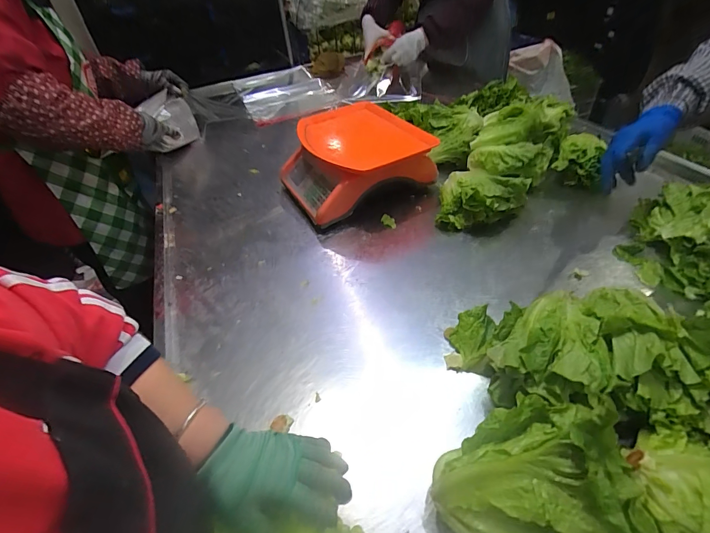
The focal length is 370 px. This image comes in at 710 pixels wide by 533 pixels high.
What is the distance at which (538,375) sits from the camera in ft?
1.344

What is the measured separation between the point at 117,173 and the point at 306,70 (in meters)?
0.876

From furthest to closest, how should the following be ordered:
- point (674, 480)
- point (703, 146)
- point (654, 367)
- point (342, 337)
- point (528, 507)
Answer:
1. point (703, 146)
2. point (342, 337)
3. point (654, 367)
4. point (674, 480)
5. point (528, 507)

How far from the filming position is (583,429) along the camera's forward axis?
0.996 ft

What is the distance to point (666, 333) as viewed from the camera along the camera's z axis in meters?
0.403

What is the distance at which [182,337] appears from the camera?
1.965 ft

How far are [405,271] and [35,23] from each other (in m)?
0.866

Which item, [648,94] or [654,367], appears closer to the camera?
[654,367]

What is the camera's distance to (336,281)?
66.2cm

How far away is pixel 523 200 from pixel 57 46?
1.021m

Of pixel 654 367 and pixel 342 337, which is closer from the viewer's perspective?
pixel 654 367

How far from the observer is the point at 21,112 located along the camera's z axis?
25.65 inches

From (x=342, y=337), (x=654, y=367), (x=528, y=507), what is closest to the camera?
(x=528, y=507)

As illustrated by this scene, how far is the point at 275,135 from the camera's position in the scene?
115.0 cm

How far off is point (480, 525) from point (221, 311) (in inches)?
18.69

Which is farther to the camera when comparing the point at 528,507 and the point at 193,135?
the point at 193,135

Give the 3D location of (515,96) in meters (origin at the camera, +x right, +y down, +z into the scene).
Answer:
(0.420, -0.446, 0.964)

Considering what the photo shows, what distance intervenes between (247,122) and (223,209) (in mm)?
477

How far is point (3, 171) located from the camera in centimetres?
84.2

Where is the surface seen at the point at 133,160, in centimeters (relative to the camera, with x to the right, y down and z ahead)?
(-61.4, -29.3, 101.8)

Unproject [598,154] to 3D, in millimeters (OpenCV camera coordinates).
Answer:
(507, -233, 764)

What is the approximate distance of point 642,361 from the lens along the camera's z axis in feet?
1.280

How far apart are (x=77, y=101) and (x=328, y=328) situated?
674 mm
